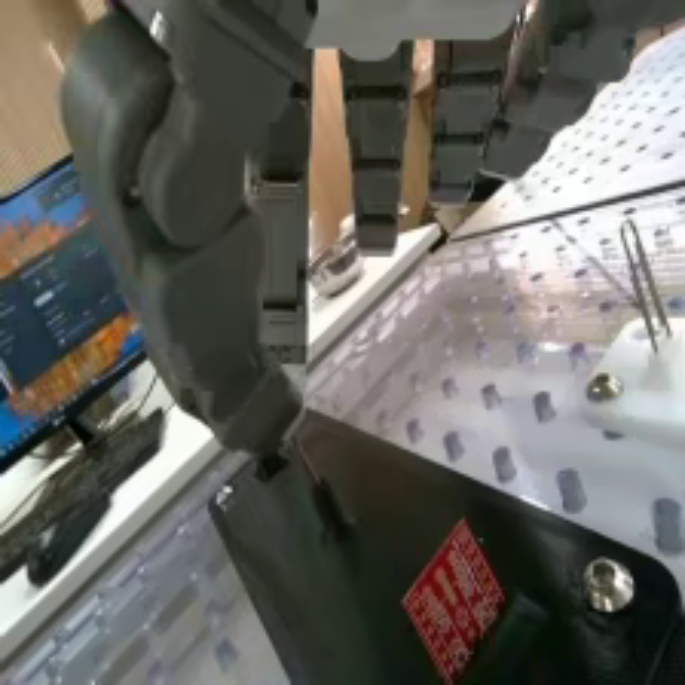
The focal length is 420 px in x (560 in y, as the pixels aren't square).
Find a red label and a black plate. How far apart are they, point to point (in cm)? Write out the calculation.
Red label: pixel (454, 600), depth ≈ 8.9 cm
Black plate: pixel (389, 527), depth ≈ 13.6 cm
Offset in the image plane ≈ 1.0 cm
Depth offset = 13.6 - 8.9 = 4.7 cm
Distance = √(offset in the image plane² + depth offset²) = √(1.0² + 4.7²) = 4.8 cm
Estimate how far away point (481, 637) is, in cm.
9.0
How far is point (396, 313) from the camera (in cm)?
31.0
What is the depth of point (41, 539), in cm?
50.5
